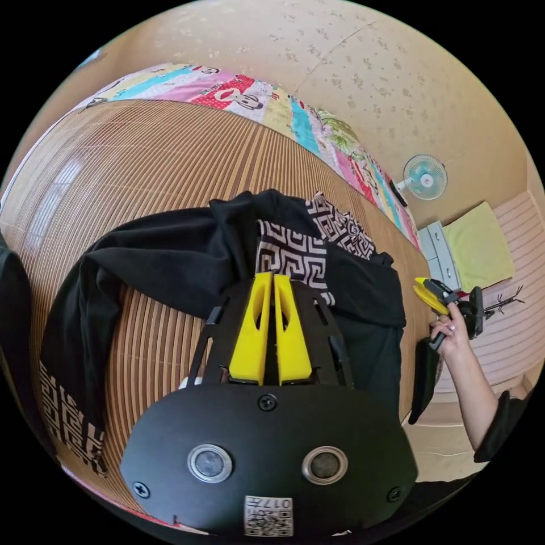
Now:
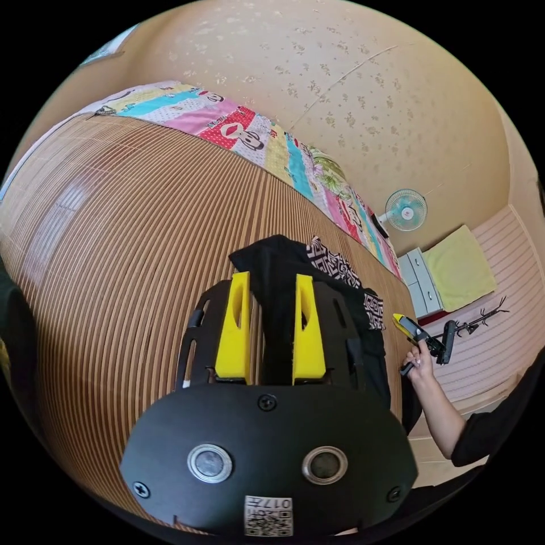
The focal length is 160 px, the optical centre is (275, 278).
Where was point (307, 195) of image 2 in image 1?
[313, 150]
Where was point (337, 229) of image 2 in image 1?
[348, 187]
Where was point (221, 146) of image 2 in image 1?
[214, 108]
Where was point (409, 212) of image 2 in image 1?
[429, 179]
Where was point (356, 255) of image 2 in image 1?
[370, 216]
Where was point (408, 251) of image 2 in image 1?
[428, 224]
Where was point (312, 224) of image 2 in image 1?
[318, 179]
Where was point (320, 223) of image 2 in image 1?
[328, 179]
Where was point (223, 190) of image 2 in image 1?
[213, 145]
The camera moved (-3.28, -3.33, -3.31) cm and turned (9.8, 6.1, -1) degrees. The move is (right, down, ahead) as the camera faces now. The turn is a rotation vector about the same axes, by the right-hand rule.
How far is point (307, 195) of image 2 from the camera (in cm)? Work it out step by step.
Same point in image 1: (313, 150)
Lens distortion: too large to triangulate
Depth by eye ≈ 51.7 cm
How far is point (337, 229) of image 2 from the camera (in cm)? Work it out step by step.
Same point in image 1: (348, 187)
Lens distortion: too large to triangulate
Depth by eye ≈ 54.9 cm
